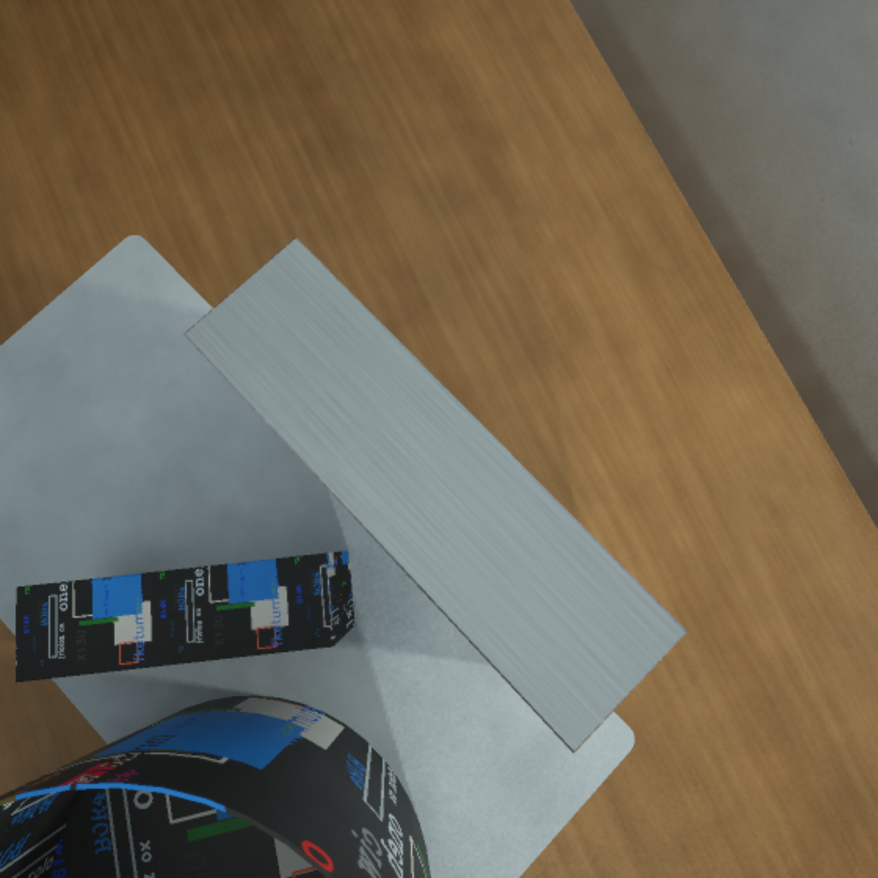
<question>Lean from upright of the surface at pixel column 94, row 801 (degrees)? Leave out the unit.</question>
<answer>90</answer>
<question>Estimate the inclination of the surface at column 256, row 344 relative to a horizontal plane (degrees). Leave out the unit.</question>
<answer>0</answer>
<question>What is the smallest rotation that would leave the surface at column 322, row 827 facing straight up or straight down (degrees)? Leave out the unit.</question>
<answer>87</answer>
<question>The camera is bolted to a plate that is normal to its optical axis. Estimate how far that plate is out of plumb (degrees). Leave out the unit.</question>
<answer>80</answer>
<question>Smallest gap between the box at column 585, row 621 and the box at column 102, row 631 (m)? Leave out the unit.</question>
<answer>0.026</answer>
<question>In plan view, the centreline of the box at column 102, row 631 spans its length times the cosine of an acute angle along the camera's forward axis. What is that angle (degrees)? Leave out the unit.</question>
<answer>84</answer>
